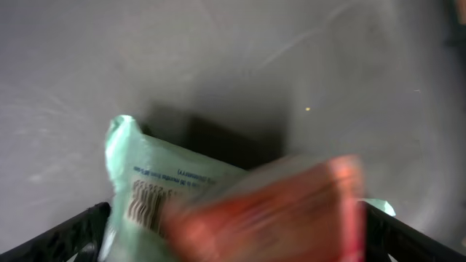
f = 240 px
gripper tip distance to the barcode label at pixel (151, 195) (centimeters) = 3.2
